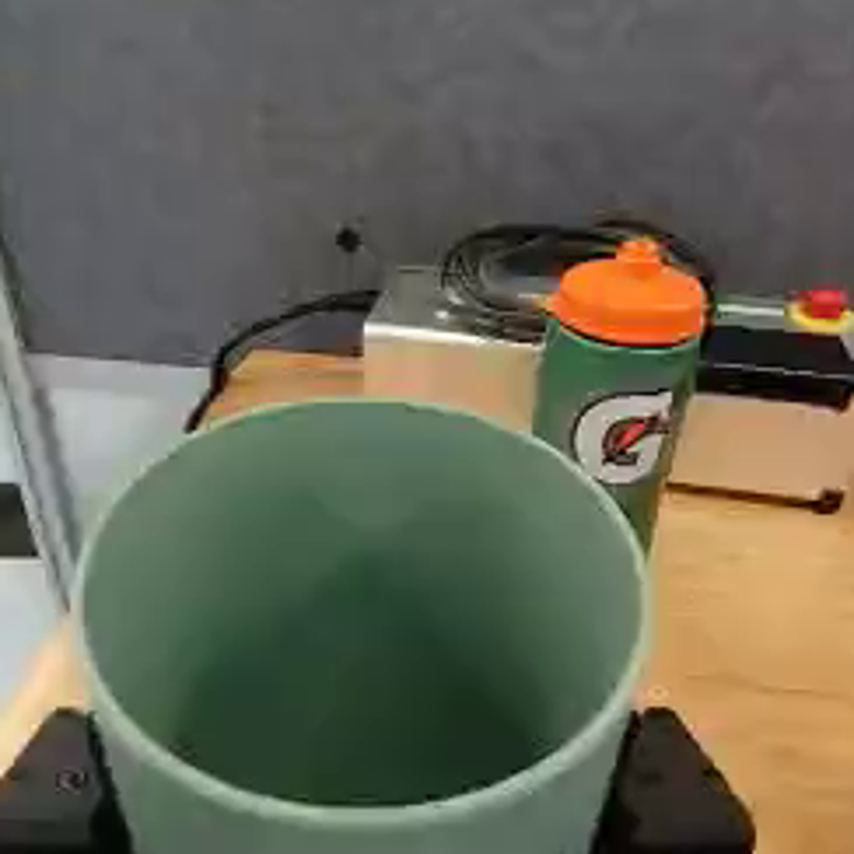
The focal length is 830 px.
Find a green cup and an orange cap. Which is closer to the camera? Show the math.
Green cup: at (362, 610), depth ≈ 16.2 cm
Orange cap: at (635, 295), depth ≈ 37.5 cm
Compare the depths: 16.2 < 37.5
Closer: green cup
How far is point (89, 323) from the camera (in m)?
0.867
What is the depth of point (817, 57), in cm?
61.1
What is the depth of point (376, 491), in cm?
14.7
